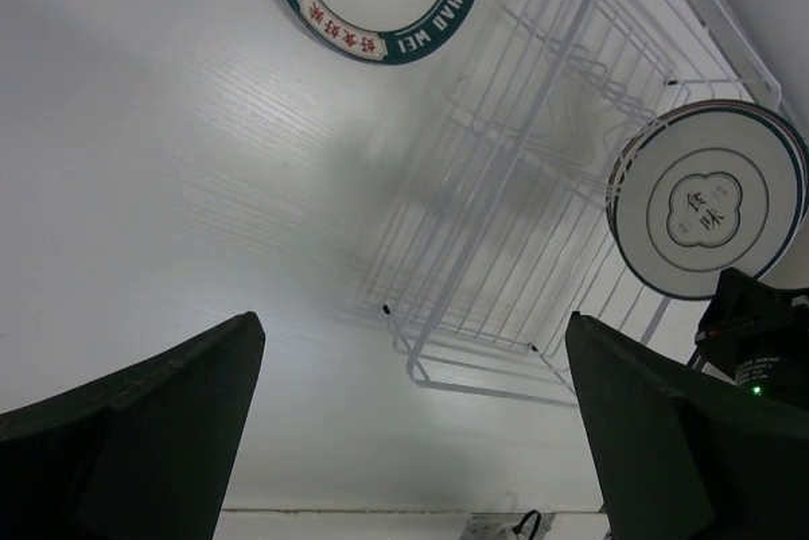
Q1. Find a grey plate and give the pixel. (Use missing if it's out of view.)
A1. 714,202

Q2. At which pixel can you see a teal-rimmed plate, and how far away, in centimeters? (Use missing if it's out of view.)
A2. 392,46, 42 cm

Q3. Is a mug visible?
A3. nope

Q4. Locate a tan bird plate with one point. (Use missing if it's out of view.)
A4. missing

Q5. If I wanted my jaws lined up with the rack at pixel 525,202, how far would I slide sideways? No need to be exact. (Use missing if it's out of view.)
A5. 11 cm right

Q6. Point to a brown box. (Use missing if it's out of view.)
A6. missing

